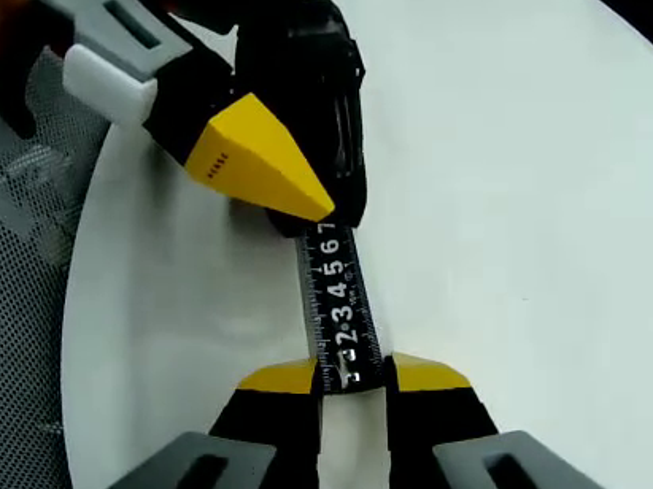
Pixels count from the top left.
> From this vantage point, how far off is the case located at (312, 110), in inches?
Around 4.1 inches.
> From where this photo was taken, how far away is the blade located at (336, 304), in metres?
The blade located at (336, 304) sits about 0.130 metres away.
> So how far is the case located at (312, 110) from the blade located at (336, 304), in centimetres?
Straight line: 7.2 centimetres.
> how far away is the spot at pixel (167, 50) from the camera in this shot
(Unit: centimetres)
Depth: 8.1 centimetres.
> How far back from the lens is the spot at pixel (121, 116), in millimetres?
I'd say 82 millimetres.
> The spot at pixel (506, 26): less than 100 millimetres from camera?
Nope.
